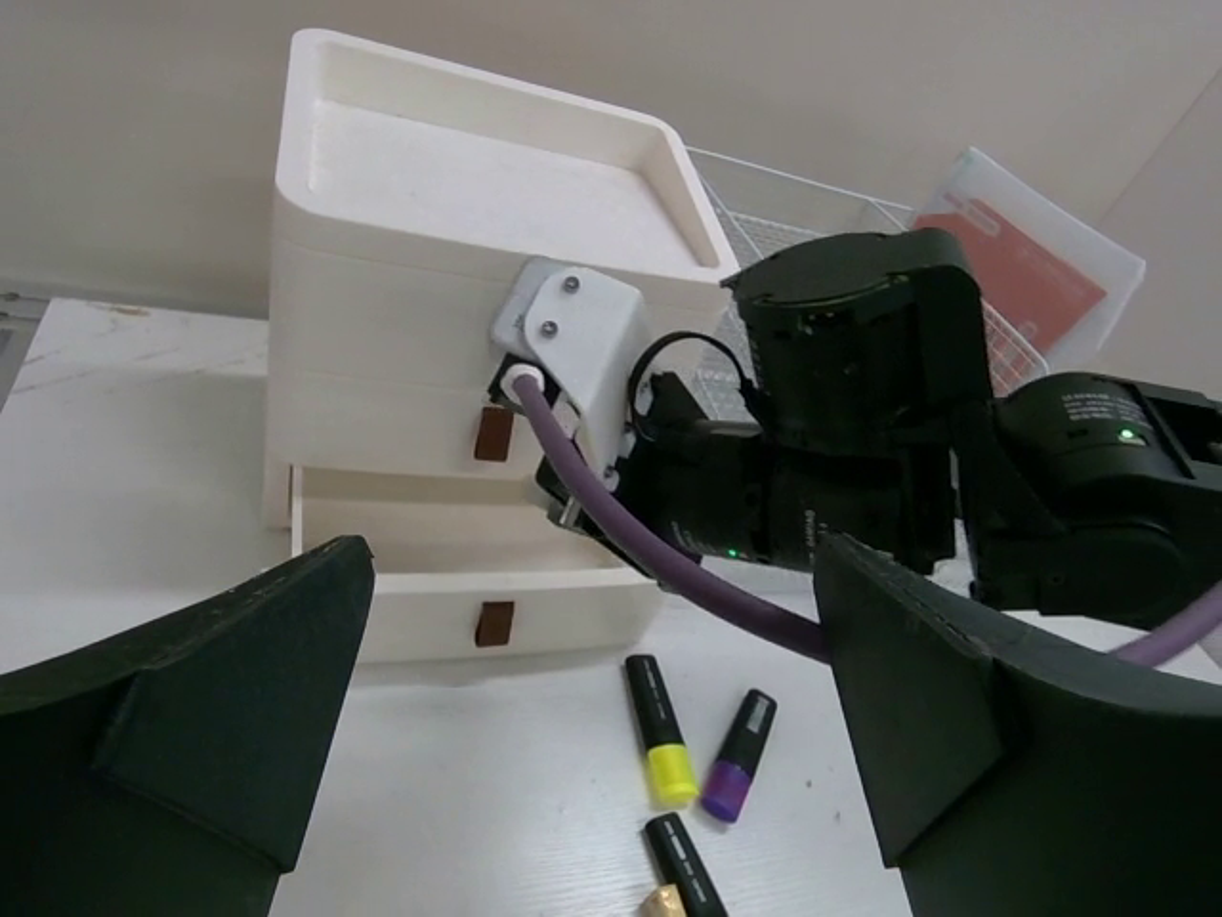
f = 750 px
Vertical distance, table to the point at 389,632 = 37 mm
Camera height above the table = 435 mm
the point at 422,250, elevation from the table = 243 mm
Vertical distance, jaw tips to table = 329 mm
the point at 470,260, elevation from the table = 243 mm
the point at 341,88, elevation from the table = 255 mm
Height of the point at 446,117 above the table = 253 mm
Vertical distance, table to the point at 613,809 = 0 mm
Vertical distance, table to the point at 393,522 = 17 mm
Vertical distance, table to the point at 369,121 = 245 mm
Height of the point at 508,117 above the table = 262 mm
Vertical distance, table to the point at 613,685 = 0 mm
